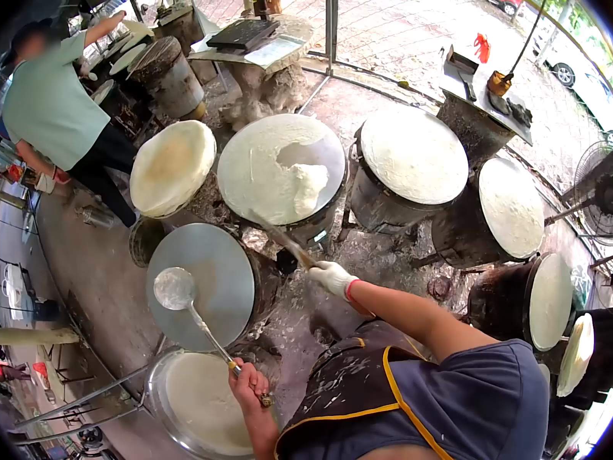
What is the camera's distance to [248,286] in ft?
2.031

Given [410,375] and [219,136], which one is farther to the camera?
[219,136]

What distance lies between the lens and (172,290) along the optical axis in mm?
448

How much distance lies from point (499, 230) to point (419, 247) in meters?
0.852

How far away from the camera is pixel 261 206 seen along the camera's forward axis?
656mm

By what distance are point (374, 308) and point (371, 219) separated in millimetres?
619

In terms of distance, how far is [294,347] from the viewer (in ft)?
4.394

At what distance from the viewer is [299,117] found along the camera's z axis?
73.8 centimetres

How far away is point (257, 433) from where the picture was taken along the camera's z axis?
30.8 cm

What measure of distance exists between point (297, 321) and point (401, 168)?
108.0cm

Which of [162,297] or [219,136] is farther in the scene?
[219,136]

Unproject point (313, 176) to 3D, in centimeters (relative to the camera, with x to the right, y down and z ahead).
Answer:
(2.1, -15.1, 65.8)

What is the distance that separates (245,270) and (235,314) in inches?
5.11

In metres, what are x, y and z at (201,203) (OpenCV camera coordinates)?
(-0.446, -0.113, 0.924)

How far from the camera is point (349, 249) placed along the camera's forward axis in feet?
4.766

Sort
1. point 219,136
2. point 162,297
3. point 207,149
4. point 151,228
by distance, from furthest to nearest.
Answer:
point 219,136, point 151,228, point 207,149, point 162,297

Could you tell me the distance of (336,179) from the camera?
2.203ft

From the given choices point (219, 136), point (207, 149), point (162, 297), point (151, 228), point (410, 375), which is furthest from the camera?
point (219, 136)

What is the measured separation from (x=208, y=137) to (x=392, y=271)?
49.73 inches

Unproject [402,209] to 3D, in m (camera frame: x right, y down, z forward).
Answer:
(0.354, -0.077, 0.815)

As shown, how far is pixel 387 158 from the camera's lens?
2.240 ft

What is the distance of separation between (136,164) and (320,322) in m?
1.292

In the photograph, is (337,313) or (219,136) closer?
(337,313)
